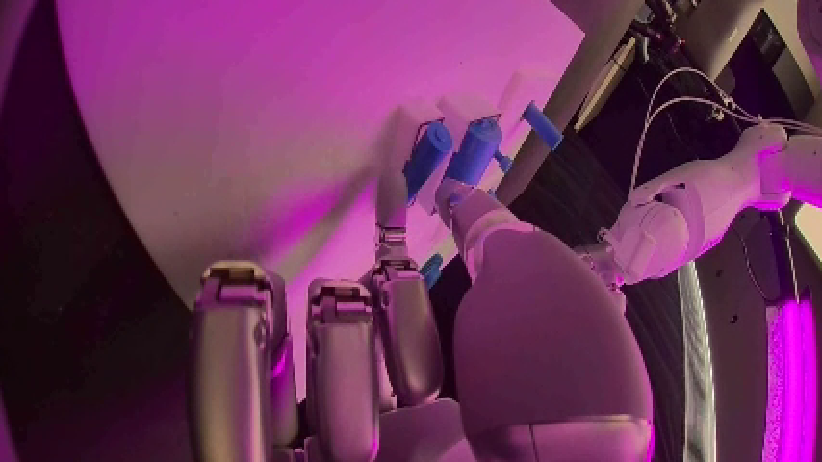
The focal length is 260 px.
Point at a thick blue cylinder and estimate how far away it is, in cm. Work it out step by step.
Pixel: (434, 143)
Endpoints: (406, 184), (445, 129)
Apparent size = √((445 − 406)² + (184 − 129)²) = 67 px
Physical size ≈ 2.9 cm
Distance = focal length × physical size ÷ apparent size = 260 × 2.9 ÷ 67 = 11.3 cm
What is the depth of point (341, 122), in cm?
9.1
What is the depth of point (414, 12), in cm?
8.0
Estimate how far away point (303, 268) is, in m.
0.132
